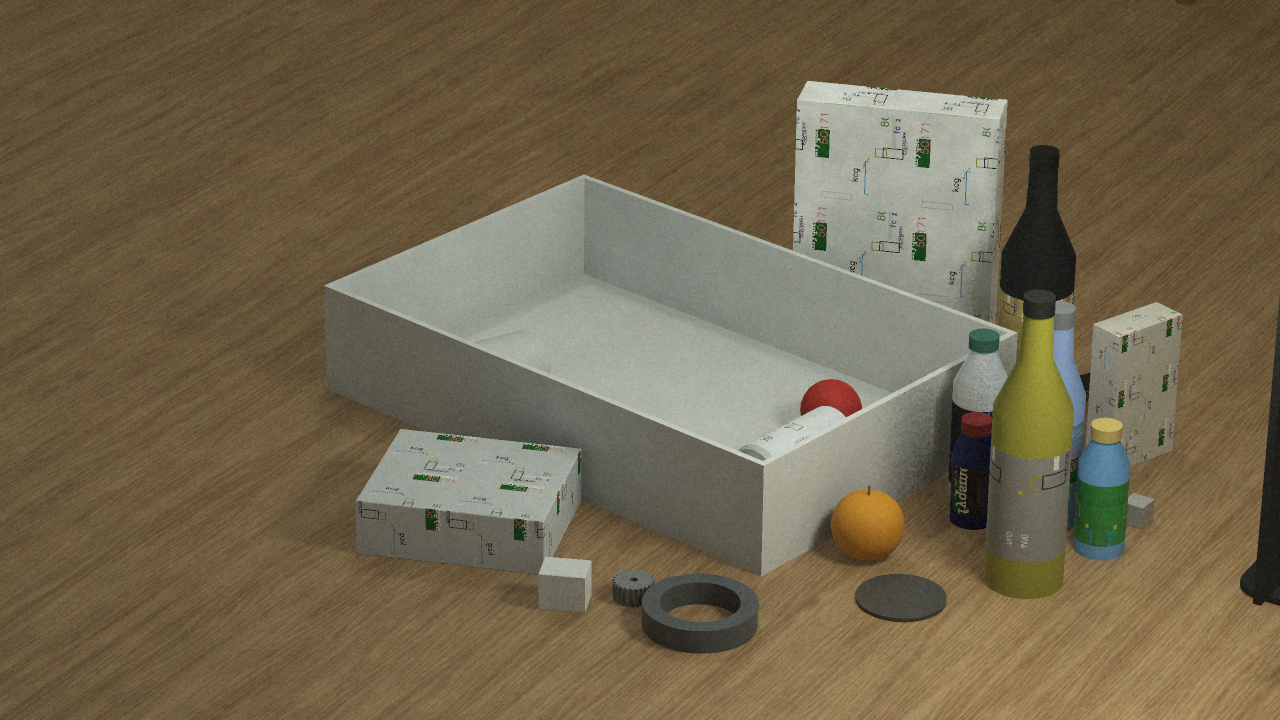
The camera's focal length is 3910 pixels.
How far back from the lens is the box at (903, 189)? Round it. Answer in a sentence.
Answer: That's 4.1 meters.
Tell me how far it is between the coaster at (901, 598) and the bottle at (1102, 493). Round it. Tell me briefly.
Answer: Best guess: 0.2 meters.
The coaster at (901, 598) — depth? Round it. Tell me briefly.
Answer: 3.7 meters.
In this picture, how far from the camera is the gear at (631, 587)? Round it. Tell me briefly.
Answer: 3.7 meters.
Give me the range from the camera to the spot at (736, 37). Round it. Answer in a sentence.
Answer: It's 5.1 meters away.
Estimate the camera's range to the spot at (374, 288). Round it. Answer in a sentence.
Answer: It's roughly 4.1 meters from the lens.
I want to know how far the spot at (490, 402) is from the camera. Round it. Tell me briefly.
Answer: About 4.0 meters from the camera.
